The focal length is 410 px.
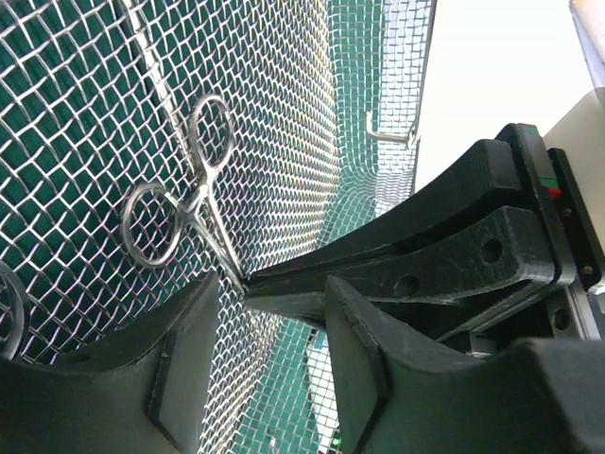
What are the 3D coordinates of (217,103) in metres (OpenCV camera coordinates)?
(-0.033, -0.048, 0.159)

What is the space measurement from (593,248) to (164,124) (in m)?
0.135

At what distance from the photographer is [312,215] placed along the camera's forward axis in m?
0.307

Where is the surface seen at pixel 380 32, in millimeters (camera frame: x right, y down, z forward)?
(48, -122, 267)

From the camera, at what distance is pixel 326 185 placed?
0.324m

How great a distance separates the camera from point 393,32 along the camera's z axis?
26.6 centimetres

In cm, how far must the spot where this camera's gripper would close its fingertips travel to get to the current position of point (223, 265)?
4.5

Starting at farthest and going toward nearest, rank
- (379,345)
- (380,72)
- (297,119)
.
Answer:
(380,72)
(297,119)
(379,345)

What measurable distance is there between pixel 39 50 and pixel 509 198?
0.471ft

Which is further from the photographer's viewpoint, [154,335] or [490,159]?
[490,159]

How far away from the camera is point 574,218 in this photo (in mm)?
134

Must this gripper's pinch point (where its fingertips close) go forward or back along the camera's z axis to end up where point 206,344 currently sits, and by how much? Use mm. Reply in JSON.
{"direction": "back", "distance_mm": 23}

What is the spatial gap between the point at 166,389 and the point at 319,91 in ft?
0.736

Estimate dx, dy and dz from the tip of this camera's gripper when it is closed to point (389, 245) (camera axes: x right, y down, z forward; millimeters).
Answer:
(48, -10, 19)

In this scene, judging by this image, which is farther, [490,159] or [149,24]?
[490,159]

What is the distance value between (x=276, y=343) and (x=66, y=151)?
210 mm

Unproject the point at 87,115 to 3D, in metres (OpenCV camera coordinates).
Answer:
(-0.056, -0.029, 0.104)

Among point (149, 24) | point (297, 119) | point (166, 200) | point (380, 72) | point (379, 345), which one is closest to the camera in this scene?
point (379, 345)

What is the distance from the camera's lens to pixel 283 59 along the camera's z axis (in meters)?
0.207

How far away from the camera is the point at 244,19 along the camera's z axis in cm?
16.6

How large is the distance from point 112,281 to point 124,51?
66 millimetres

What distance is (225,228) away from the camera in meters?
0.185

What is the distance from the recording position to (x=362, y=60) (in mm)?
279

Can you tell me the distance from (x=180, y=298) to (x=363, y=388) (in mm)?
56

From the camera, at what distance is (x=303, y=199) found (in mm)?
279

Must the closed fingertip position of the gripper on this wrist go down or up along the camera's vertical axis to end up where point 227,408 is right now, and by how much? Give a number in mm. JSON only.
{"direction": "down", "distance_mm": 81}

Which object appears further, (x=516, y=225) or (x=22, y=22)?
(x=516, y=225)
